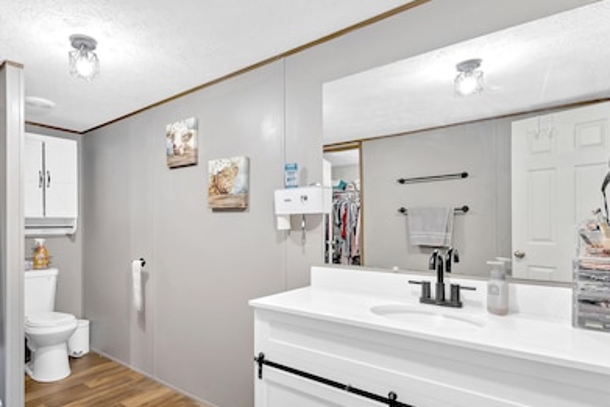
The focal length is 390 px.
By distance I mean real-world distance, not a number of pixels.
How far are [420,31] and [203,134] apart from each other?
138 cm

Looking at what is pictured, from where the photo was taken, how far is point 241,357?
2284 mm

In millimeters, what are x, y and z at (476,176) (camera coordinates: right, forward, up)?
(655, 1710, 96)

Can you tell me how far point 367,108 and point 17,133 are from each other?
6.42 feet

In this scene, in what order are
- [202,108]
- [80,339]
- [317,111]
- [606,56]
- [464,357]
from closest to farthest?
[464,357], [606,56], [317,111], [202,108], [80,339]

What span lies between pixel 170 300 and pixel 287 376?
1508mm

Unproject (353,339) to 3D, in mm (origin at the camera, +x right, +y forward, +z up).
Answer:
(150, 1347, -469)

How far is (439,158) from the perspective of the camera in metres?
1.79

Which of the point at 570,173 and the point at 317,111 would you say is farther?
the point at 317,111

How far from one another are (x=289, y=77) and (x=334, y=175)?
625 mm

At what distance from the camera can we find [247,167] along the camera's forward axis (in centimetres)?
232

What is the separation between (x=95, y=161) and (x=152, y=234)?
1.11 metres

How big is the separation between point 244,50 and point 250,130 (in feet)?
1.42

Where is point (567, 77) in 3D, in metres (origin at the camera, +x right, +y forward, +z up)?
(0.88, 1.58, 0.43)

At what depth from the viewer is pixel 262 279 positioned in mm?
2239

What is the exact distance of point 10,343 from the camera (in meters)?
1.94

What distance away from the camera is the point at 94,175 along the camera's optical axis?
10.9 feet

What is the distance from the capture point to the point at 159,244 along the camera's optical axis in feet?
9.05

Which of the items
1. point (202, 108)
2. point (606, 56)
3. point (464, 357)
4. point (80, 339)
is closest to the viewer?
point (464, 357)

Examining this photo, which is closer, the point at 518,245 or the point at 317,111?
the point at 518,245

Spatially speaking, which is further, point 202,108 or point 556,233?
point 202,108

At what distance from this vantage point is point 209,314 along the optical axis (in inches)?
96.4

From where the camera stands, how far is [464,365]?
1176 mm
